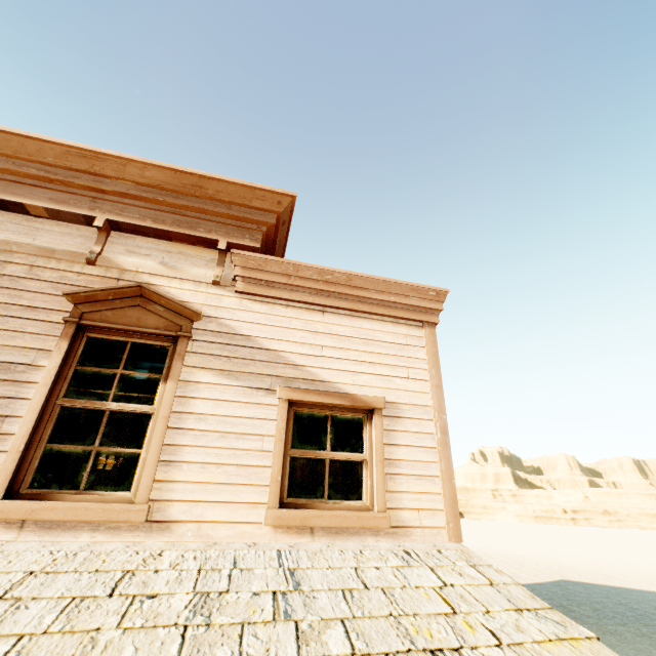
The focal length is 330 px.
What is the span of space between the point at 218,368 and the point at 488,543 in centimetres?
4722

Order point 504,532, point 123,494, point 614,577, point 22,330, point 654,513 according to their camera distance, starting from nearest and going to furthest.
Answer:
point 123,494, point 22,330, point 614,577, point 504,532, point 654,513

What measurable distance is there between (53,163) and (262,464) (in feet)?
13.8

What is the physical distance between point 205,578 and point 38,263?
3716 millimetres

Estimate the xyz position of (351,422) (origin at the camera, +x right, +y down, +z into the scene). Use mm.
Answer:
(283, 1165, 4031)

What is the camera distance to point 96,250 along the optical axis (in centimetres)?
387

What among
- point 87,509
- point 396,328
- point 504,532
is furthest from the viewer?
point 504,532

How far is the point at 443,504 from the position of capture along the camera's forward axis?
3.62m

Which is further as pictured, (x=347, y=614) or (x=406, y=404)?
(x=406, y=404)

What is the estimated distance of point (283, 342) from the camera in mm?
4004

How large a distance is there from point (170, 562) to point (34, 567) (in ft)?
2.96

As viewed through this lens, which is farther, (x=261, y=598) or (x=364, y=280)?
(x=364, y=280)

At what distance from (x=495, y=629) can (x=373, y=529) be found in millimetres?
1377

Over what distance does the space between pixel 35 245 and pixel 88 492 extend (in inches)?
111

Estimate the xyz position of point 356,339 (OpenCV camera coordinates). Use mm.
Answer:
(367, 153, 4270)

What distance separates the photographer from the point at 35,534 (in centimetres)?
272

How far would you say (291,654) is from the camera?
177 centimetres

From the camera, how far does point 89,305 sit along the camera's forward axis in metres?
3.61

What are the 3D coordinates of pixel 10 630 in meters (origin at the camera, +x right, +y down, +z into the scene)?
(-1.69, 1.62, 1.75)

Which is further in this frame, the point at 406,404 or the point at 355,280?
the point at 355,280

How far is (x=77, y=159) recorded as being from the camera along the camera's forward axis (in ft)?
12.6

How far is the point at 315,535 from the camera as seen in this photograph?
3203 millimetres

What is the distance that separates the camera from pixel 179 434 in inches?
130
